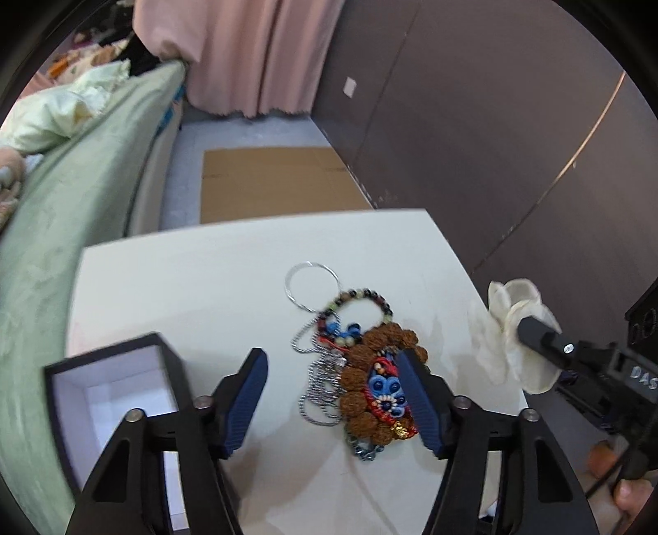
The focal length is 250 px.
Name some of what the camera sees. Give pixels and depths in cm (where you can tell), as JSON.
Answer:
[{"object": "dark beaded bracelet", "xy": [362, 302]}, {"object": "black jewelry box", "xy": [110, 387]}, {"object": "silver ring", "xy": [312, 285]}, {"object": "green bed", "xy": [74, 230]}, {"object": "silver chain", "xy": [321, 390]}, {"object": "white table", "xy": [197, 280], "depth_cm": 19.9}]

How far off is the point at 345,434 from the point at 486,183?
651mm

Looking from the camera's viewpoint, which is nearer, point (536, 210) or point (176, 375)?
point (176, 375)

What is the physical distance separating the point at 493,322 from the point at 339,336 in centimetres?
11.8

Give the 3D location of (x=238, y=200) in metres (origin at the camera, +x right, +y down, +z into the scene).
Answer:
(-0.345, -0.320, 0.864)

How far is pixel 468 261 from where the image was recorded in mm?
639

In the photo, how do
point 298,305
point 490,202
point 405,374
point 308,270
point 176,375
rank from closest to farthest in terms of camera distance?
point 405,374, point 176,375, point 298,305, point 308,270, point 490,202

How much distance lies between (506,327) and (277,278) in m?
0.186

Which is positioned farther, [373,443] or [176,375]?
[373,443]

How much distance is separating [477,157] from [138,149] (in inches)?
32.67

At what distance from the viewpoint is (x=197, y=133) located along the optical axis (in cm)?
107.0

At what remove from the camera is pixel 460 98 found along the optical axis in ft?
1.640

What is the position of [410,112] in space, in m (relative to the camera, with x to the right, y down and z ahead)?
(0.272, -0.597, 0.687)

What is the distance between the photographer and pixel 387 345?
0.176 m

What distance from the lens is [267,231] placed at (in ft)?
0.805

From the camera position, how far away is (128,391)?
13.1 centimetres

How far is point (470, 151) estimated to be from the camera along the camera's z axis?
1.775 ft

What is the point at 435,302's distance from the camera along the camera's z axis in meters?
0.251
